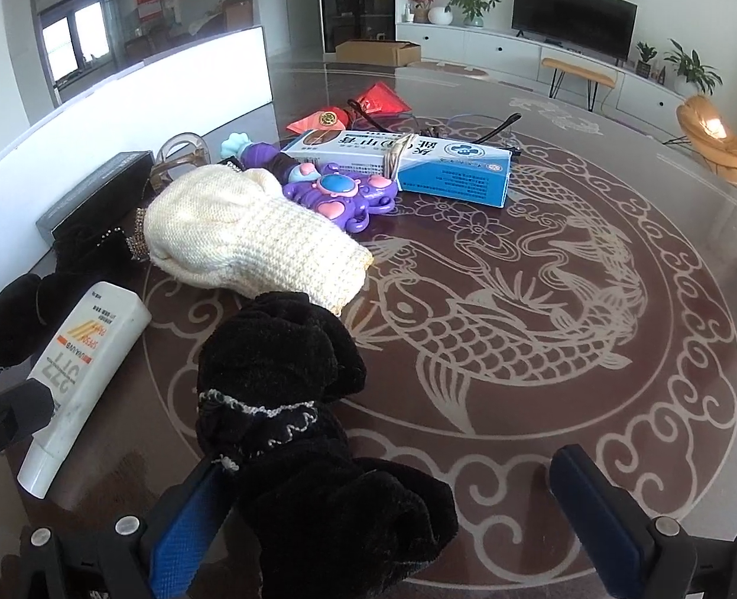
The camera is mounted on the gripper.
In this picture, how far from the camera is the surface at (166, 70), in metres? 0.256 metres
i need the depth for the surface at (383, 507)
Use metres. 0.067 metres
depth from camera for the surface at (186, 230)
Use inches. 5.3 inches
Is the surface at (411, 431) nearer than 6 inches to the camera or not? Yep
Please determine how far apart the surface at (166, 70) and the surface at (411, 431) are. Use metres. 0.366 metres
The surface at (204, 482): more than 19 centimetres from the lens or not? Nope
